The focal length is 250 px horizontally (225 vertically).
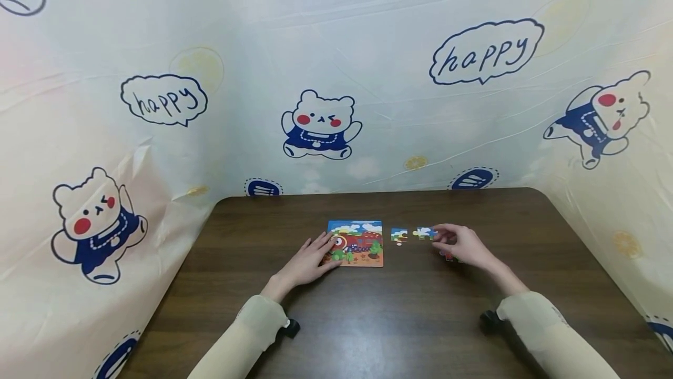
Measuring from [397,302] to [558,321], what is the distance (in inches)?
10.68

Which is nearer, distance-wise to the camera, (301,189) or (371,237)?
(371,237)

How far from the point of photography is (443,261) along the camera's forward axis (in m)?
0.599

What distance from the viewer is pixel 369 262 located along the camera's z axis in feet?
1.969

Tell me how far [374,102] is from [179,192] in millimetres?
583

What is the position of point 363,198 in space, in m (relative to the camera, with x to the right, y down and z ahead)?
(0.058, 0.034, 0.798)

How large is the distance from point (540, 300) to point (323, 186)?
0.580m

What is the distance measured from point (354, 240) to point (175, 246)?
46.7 cm

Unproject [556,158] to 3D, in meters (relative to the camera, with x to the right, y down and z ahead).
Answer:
(0.550, -0.087, 0.646)

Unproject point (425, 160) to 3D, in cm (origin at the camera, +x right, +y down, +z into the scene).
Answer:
(21.2, -8.4, 65.5)

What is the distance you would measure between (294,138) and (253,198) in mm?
334

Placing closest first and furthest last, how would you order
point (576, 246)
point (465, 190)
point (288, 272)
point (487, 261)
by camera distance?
point (487, 261)
point (288, 272)
point (576, 246)
point (465, 190)

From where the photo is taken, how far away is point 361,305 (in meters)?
0.537

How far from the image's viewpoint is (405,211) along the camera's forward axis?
0.723m

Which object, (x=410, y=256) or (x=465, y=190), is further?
(x=465, y=190)

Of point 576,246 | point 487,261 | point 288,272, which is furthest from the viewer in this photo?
point 576,246

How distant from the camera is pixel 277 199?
820 millimetres

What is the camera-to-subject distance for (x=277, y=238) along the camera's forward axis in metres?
0.676

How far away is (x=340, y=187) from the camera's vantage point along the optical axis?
77.9 centimetres

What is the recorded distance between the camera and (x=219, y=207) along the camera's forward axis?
815mm

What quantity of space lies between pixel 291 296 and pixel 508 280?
0.443m

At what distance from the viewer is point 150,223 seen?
1.935ft

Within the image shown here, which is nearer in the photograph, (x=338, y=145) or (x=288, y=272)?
(x=288, y=272)
